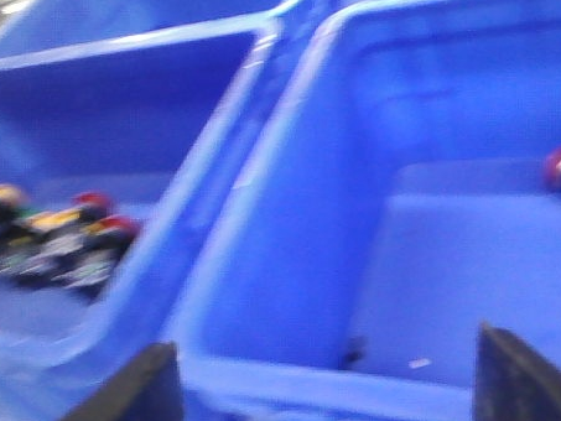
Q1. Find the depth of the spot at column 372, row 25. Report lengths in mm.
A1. It's about 460 mm away.

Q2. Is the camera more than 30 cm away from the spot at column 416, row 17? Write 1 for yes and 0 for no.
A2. 1

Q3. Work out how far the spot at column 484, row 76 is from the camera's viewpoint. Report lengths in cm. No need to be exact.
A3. Maybe 46 cm.

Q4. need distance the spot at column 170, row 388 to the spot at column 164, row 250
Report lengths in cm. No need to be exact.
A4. ~26 cm

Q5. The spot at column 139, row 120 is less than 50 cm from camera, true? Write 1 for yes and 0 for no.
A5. 0

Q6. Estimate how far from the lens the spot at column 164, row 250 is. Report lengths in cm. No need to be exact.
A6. Looks like 36 cm.

